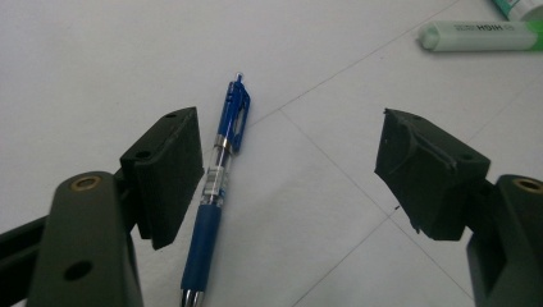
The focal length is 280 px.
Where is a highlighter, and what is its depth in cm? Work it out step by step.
Location: (443, 35)
Endpoints: (480, 22), (480, 50)
Size in pixels = 50 - 22 = 28 px
Physical size ≈ 2.1 cm
Depth = focal length · physical size / size in pixels = 280 · 2.1 / 28 = 21.0 cm
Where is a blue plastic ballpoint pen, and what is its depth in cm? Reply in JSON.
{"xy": [238, 99], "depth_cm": 17.7}
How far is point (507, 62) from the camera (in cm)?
21.1
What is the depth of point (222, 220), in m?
0.143
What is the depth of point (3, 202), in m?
0.145
